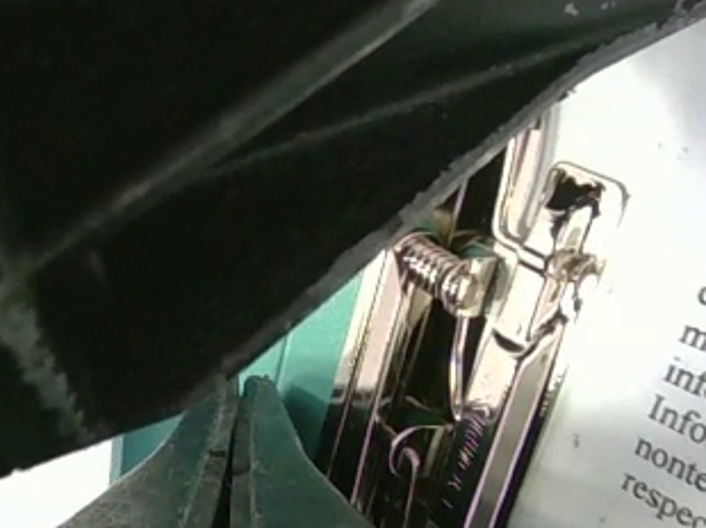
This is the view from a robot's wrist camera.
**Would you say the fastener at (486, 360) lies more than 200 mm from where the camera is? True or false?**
False

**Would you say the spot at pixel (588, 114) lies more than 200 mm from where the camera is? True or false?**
False

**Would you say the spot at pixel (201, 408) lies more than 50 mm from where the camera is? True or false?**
True

